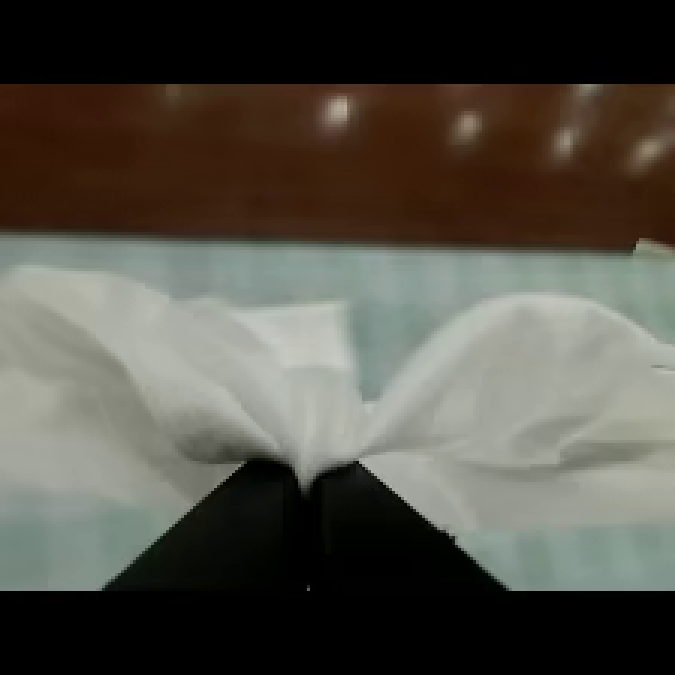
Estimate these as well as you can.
Question: Point (143, 257) — depth? Answer in millimeters. Just the number.
Answer: 650

Question: Range to point (302, 335)? Answer in millimeters. Just the number.
Answer: 684

Question: What distance separates point (372, 284) from the camera? Answer in millimeters. Just the number.
Answer: 747

